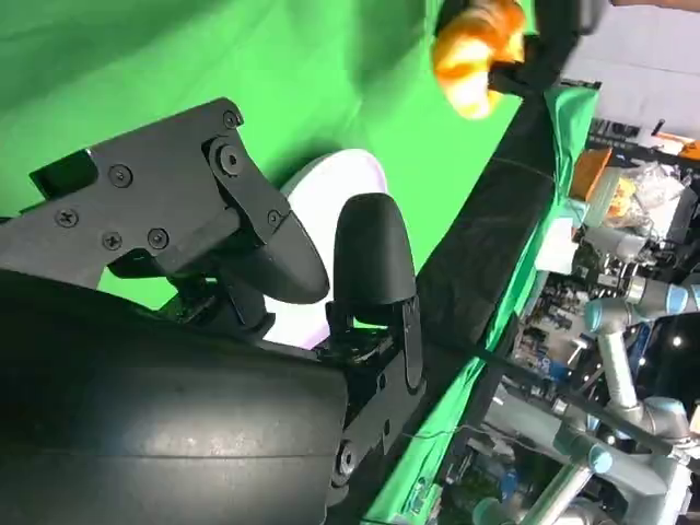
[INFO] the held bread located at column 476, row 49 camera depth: 0.302m
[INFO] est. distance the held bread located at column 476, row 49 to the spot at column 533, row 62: 0.041m
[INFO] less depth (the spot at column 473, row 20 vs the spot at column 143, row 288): the spot at column 143, row 288
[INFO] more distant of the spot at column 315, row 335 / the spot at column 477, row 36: the spot at column 315, row 335
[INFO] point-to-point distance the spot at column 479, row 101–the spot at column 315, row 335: 0.242m
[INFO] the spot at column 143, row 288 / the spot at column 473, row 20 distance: 0.282m
